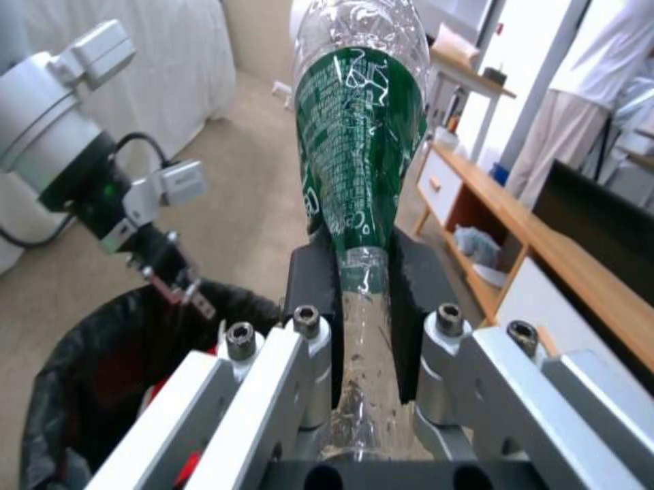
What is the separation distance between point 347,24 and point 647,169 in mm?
3025

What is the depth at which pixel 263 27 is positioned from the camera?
10.151ft

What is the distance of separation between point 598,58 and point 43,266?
7.394 ft

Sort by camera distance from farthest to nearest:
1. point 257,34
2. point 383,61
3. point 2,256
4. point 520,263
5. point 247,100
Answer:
point 257,34 > point 247,100 > point 520,263 > point 2,256 > point 383,61

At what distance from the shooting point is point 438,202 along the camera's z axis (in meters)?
1.632

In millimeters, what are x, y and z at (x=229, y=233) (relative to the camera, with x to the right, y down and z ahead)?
(-342, -28, 1162)

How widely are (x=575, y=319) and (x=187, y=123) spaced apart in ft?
5.002

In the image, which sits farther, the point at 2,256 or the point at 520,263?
the point at 520,263

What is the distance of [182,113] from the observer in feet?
4.648

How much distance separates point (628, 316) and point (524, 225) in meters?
0.387

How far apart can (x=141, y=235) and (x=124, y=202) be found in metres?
0.033

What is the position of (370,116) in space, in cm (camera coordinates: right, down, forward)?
(1.4, -3.2, 11.0)

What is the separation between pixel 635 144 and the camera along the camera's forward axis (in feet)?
7.398

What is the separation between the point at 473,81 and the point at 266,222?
1625mm

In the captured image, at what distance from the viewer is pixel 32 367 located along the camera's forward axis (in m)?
0.601

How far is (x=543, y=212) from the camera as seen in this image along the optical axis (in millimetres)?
1399

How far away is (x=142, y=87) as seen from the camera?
1077mm

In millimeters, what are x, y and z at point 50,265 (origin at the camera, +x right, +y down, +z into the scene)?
(-652, 38, 777)

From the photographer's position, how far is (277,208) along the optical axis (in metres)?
1.449

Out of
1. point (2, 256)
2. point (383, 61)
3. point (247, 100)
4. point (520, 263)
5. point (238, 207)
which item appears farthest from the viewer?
point (247, 100)

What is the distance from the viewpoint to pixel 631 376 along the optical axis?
66.8 cm

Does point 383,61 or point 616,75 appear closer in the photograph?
point 383,61

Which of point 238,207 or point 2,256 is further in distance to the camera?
point 238,207
